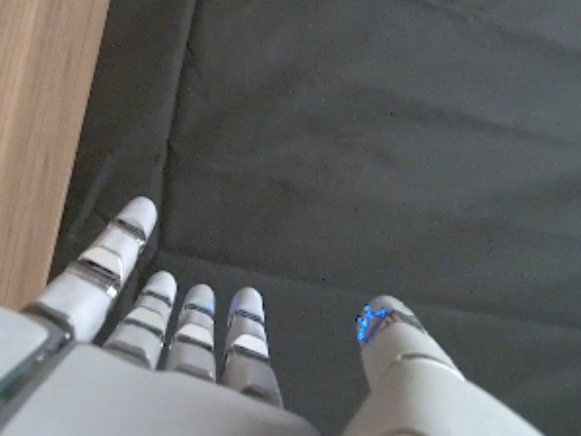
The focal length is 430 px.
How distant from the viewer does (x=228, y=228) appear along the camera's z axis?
48.4 cm

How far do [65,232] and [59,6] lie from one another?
0.712ft

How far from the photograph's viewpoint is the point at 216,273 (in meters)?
0.486

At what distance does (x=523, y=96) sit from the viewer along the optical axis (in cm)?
54.9

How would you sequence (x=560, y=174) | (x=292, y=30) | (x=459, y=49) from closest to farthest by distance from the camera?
(x=292, y=30)
(x=459, y=49)
(x=560, y=174)

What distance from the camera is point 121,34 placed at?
0.434 m

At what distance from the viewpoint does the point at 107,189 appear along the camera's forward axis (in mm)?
444

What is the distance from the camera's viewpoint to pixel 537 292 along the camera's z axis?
1.946ft

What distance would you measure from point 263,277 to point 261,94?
185mm

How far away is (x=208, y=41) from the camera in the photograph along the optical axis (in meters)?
0.455

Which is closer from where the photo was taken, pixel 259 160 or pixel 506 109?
pixel 259 160

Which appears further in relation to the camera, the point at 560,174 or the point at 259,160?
the point at 560,174

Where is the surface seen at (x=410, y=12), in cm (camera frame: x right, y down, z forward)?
(11.9, -19.4, 50.5)

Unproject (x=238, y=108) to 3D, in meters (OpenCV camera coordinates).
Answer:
(-0.059, -0.106, 0.470)

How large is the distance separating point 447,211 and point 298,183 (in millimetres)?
183

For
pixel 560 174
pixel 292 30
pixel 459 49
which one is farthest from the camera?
pixel 560 174

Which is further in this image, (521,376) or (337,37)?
(521,376)

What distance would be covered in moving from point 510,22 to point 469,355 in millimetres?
357

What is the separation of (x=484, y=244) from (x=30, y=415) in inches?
22.67

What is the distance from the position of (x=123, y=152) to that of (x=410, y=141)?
1.042ft

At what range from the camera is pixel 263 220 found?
49.3 centimetres

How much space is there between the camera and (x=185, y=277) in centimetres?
47.7

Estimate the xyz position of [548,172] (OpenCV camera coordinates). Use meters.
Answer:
(0.294, -0.044, 0.571)
